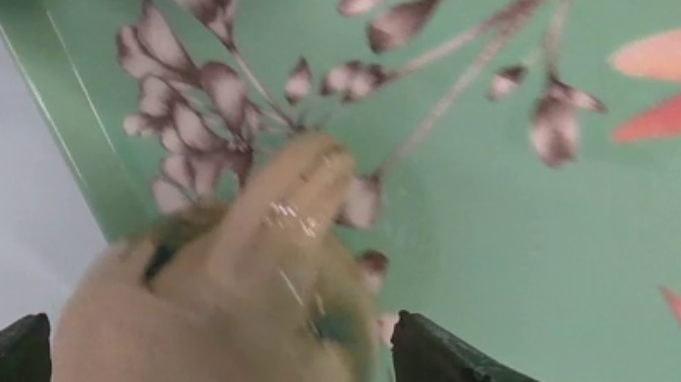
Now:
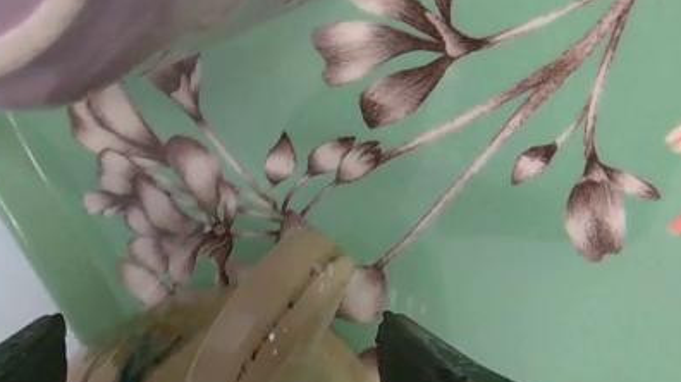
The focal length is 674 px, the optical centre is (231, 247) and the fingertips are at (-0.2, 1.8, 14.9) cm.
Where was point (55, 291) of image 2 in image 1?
[93, 203]
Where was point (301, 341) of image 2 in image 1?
[309, 224]
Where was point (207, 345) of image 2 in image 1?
[231, 218]
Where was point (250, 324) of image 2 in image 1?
[269, 195]
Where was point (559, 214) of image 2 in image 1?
[525, 126]
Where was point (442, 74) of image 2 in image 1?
[435, 7]
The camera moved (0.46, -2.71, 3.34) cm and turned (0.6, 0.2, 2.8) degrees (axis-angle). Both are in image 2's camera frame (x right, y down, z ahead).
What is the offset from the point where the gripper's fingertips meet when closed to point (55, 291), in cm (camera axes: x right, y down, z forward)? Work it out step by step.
In image 1: (93, 203)
Lens distortion: small
With the camera's turn undone = (93, 203) rotated by (-0.6, -0.2, -2.8) degrees = (89, 217)
Disparity in y = 217 - 291 = -74 px
Pixels from centre = 217 - 247 = -30 px
Depth = (focal length * move down - pixels from centre * move ahead) / disparity = (674 * (-2.71) - (-30) * 3.34) / (-74) = (-1826.54 - (-100.2)) / (-74) = -1726.34 / (-74) = 23.3 cm
Right of the camera = (x - centre x) * depth / focal length = (55 - 231) * 23.3 / 674 = -6.1 cm
Down from the camera = (y - centre y) * depth / focal length = (291 - 247) * 23.3 / 674 = 1.5 cm
Offset = (right, down, depth) - fingertips = (-6.1, 1.5, 23.3) - (-0.2, 1.8, 14.9) = (-5.9, -0.3, 8.4) cm
Between the fingers? no
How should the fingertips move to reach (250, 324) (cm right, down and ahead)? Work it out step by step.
In image 1: (269, 195)
Lens distortion: small
With the camera's turn undone = (269, 195) rotated by (-0.6, -0.2, -2.8) degrees = (264, 200)
Disparity in y = 200 - 324 = -124 px
Pixels from centre = 200 - 247 = -47 px
Depth = (focal length * move down - pixels from centre * move ahead) / disparity = (674 * (-2.71) - (-47) * 3.34) / (-124) = (-1826.54 - (-156.98)) / (-124) = -1669.56 / (-124) = 13.5 cm
Right of the camera = (x - centre x) * depth / focal length = (250 - 231) * 13.5 / 674 = 0.4 cm
Down from the camera = (y - centre y) * depth / focal length = (324 - 247) * 13.5 / 674 = 1.5 cm
Offset = (right, down, depth) - fingertips = (0.4, 1.5, 13.5) - (-0.2, 1.8, 14.9) = (0.6, -0.3, -1.4) cm
Between the fingers? maybe
